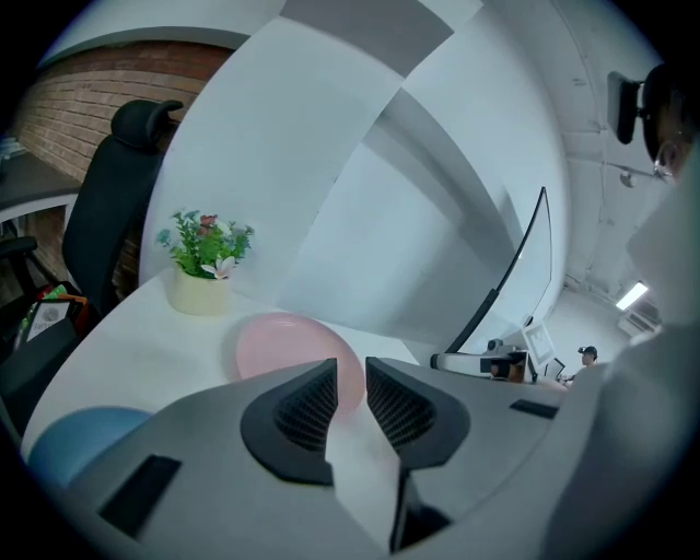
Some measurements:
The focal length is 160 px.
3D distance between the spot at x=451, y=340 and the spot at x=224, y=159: 159 cm
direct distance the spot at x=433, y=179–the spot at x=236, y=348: 85 cm
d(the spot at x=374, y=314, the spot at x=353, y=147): 67 cm
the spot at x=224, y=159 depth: 25 cm
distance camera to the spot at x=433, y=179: 60 cm
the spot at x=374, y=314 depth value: 79 cm
